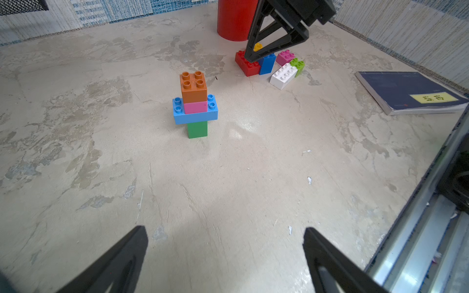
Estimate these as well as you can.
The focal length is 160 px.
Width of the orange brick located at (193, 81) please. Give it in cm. I'd say 3.0 cm.
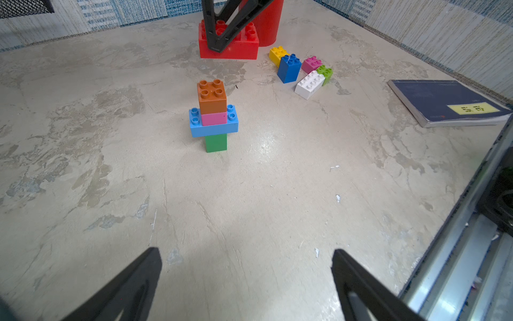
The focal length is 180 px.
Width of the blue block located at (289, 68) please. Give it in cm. I'd say 4.1 cm.
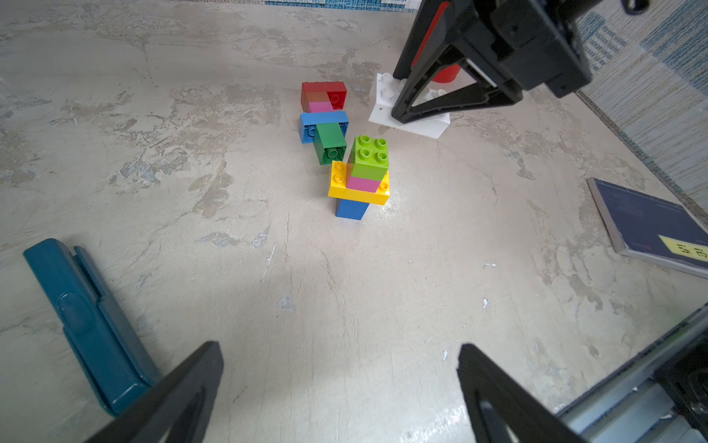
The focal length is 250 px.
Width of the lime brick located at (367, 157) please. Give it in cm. I'd say 3.5 cm.
